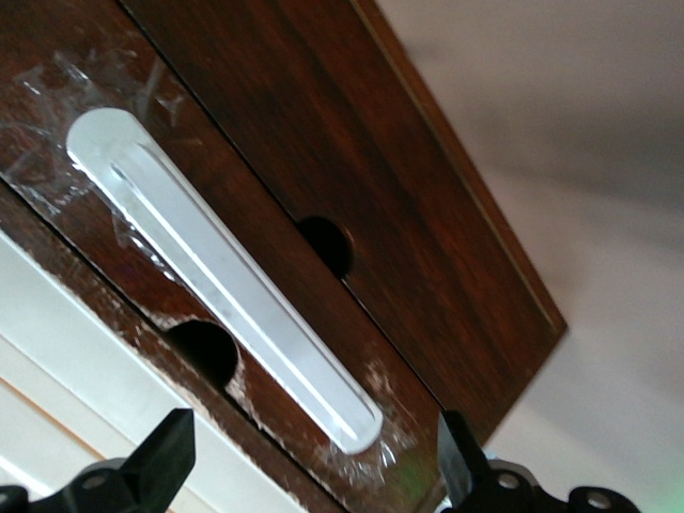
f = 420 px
What depth would a depth sensor at the camera report for the long white bar handle @ (x=219, y=273)?
About 19.7 centimetres
Depth of the spot at pixel (x=164, y=406) from the viewer?
About 20.0 centimetres
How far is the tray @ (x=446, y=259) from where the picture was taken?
I can't spot any tray.
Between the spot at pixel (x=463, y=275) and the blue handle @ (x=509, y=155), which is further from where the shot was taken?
The camera can't see the blue handle from here.
